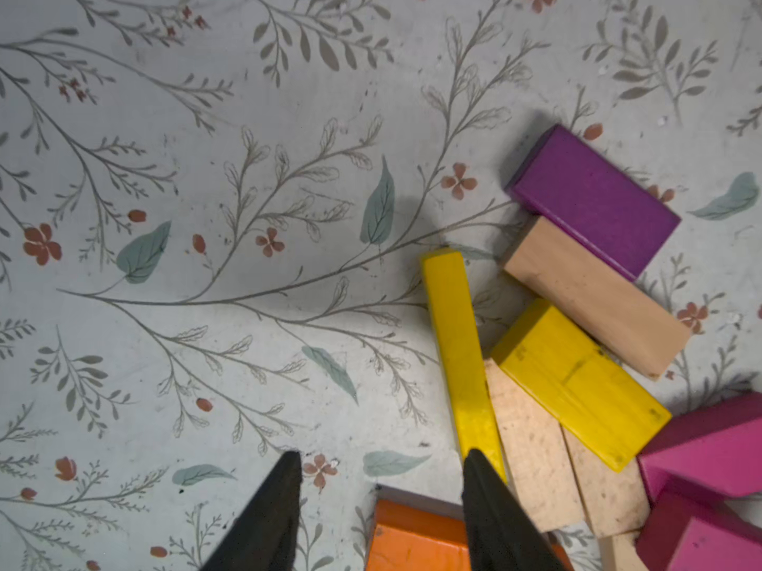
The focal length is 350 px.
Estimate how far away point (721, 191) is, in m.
0.145
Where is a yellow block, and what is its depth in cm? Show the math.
Pixel: (545, 353)
Opposite edges: (552, 414), (606, 356)
Span in pixels = sqrt((606 - 552)^2 + (414 - 356)^2) = 79 px
Physical span ≈ 2.7 cm
Distance = focal length * physical span / span in pixels = 350 * 2.7 / 79 = 12.0 cm
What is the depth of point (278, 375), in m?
0.164
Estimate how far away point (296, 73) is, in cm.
15.1
